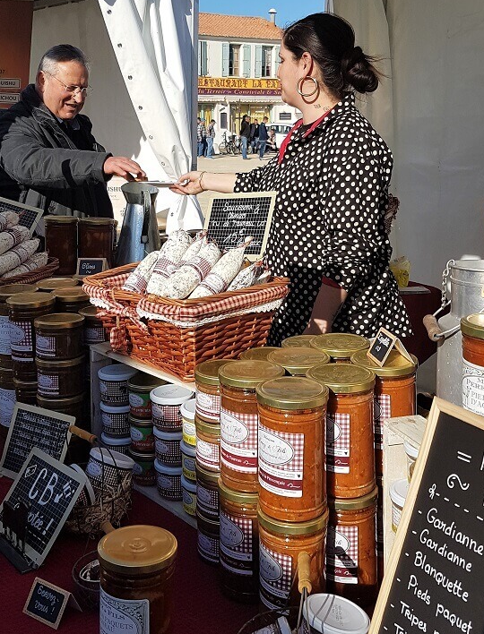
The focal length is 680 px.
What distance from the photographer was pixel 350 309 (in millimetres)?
2121

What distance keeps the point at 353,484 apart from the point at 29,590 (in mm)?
677

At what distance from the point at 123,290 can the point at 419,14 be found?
10.0ft

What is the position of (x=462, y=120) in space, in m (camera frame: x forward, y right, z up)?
(3.72, 1.21, 1.08)

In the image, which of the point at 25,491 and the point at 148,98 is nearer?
the point at 25,491

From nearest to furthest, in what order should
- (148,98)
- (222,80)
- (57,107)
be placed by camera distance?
(57,107)
(148,98)
(222,80)

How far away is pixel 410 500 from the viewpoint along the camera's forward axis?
3.16ft

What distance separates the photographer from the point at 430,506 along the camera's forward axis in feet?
3.05

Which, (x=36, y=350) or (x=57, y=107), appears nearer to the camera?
(x=36, y=350)

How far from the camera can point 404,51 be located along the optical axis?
4040 millimetres

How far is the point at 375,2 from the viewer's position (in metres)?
4.06

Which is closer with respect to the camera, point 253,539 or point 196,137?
point 253,539

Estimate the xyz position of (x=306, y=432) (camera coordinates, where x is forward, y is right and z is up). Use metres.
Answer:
(1.09, 0.10, -0.19)

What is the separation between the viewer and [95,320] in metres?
1.92

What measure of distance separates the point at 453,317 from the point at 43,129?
2724mm

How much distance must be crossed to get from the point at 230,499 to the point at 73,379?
2.51ft

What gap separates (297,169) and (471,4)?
2157 mm

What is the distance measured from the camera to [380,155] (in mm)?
1949

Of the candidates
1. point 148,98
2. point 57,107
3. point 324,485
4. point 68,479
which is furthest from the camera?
point 148,98

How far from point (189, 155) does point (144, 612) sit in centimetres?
474

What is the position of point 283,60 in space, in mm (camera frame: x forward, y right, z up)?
(2174, 135, 830)

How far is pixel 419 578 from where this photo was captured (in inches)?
36.2

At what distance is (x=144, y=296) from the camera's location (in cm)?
166
